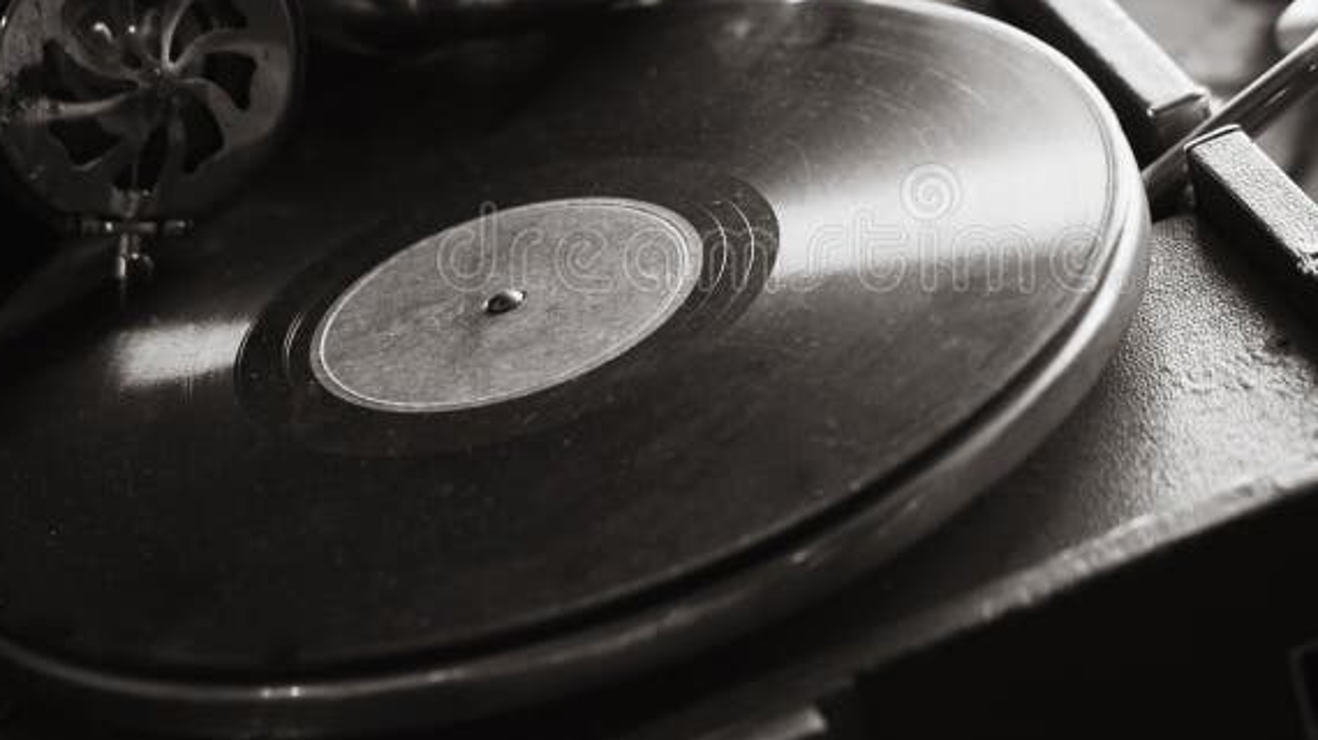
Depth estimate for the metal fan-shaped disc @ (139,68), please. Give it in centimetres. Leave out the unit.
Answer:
64.8
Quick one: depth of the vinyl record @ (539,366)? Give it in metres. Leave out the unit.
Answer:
0.600
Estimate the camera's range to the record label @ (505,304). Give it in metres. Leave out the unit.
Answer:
0.618
